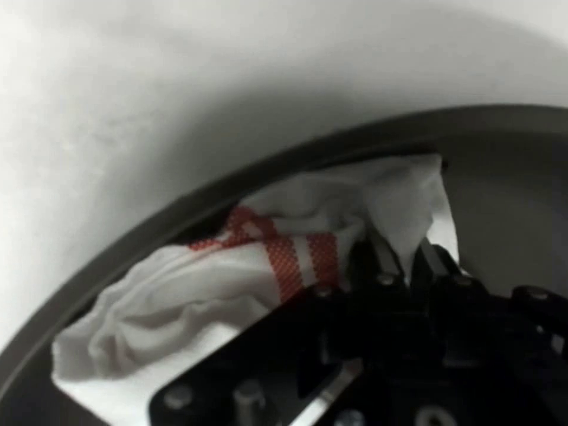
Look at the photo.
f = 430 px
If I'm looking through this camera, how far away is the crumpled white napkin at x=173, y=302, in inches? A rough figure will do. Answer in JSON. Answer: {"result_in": 6}
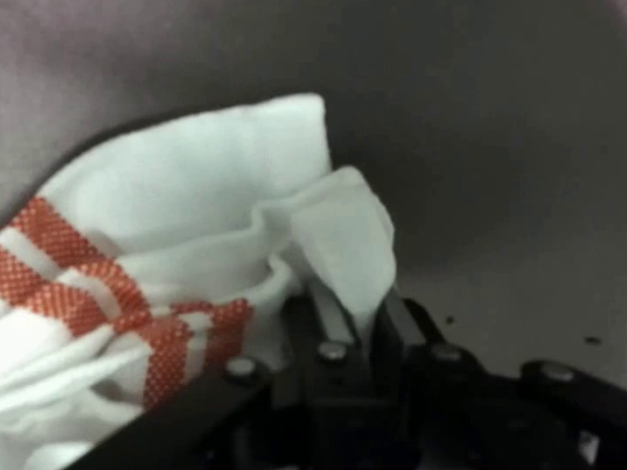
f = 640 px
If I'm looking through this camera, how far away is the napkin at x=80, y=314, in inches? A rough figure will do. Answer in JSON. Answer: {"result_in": 6}
